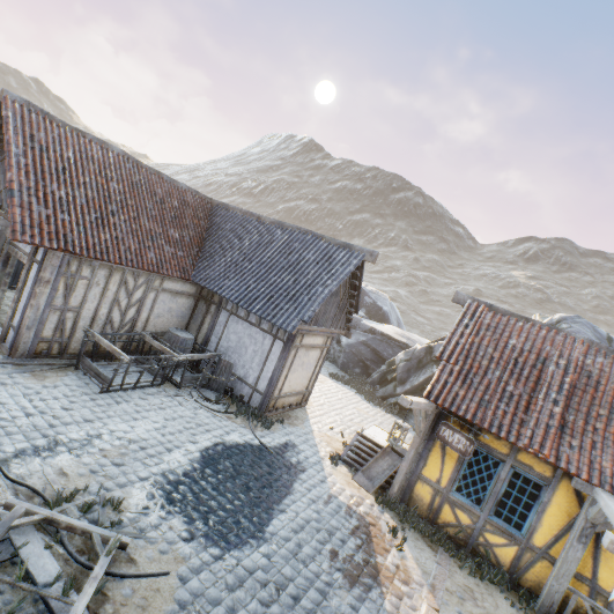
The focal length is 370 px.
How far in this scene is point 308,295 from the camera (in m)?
11.3

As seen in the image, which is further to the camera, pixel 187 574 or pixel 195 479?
pixel 195 479

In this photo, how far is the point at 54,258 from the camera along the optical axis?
846 centimetres

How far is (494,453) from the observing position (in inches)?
355

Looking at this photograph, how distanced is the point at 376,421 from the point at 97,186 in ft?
44.2

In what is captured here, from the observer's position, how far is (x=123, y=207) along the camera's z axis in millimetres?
10667

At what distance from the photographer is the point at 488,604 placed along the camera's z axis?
7810 millimetres

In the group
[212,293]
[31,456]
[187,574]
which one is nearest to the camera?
[187,574]

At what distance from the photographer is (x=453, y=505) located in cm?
932

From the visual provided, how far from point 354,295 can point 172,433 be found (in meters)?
7.64

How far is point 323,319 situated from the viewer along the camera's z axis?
12614mm

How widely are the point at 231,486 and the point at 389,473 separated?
185 inches

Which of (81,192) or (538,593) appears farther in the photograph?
(81,192)

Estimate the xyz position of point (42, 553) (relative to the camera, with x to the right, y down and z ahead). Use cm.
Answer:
(-342, 316, 471)

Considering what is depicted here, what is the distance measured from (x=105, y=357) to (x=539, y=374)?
1150 cm

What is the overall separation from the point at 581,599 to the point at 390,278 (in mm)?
67443

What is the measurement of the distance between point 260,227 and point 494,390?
30.4 feet

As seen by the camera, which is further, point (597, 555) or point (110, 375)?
point (110, 375)

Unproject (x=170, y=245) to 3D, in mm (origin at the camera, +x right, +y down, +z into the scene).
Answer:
(-4554, -2046, 11950)

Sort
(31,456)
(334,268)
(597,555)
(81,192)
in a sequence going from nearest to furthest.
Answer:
(31,456)
(597,555)
(81,192)
(334,268)

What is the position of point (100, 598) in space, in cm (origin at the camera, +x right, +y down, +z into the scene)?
(-257, 359, 459)

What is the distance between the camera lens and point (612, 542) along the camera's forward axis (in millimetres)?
5628

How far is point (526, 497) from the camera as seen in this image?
871 centimetres
